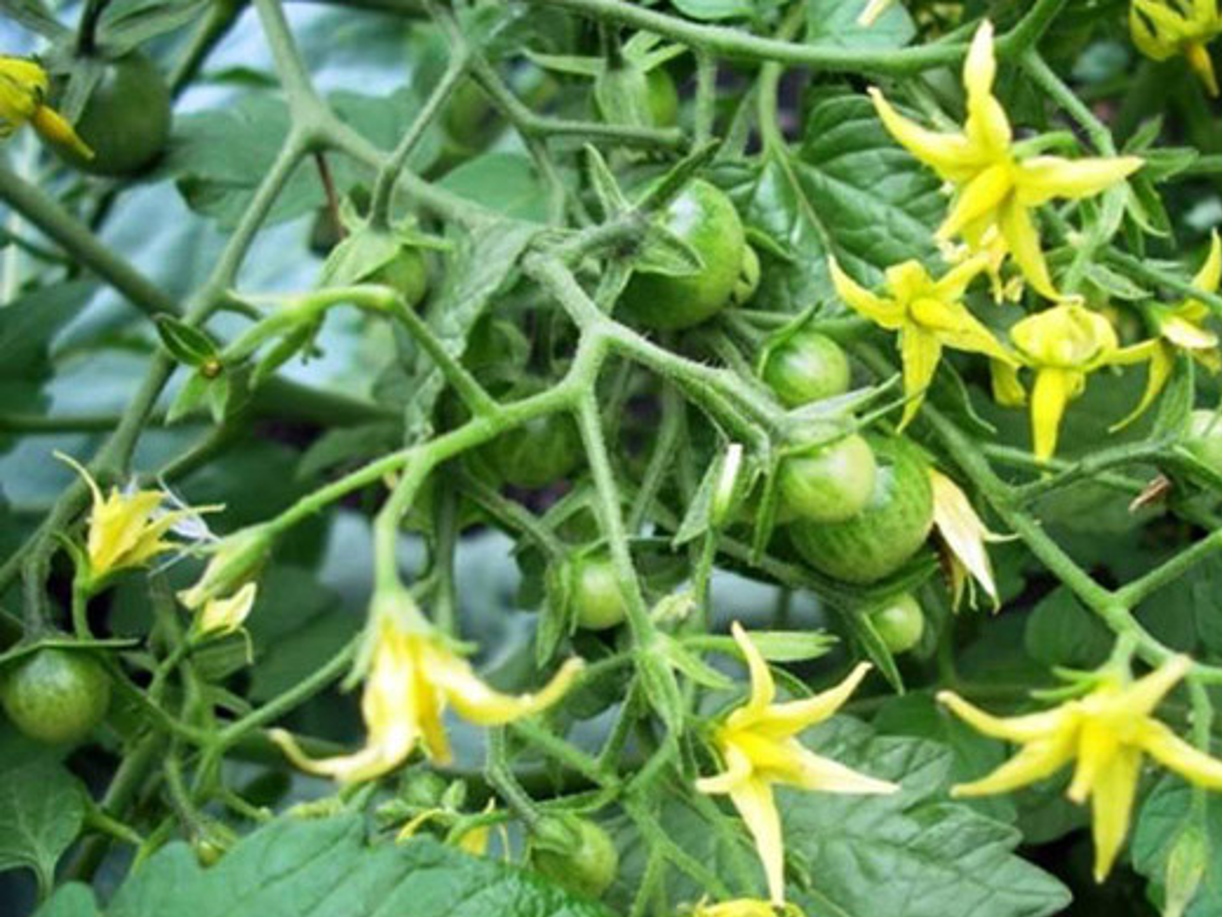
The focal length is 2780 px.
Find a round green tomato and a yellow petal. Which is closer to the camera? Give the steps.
Round green tomato: at (715, 262), depth: about 31.9 cm
Yellow petal: at (1206, 765), depth: about 26.2 cm
Comparison: 26.2 < 31.9
Closer: yellow petal
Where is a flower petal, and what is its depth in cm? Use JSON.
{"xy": [1068, 177], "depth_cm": 28.0}
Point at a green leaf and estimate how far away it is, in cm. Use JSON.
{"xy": [880, 849], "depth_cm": 32.6}
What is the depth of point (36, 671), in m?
0.33
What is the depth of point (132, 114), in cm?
39.8
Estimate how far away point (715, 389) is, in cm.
29.1
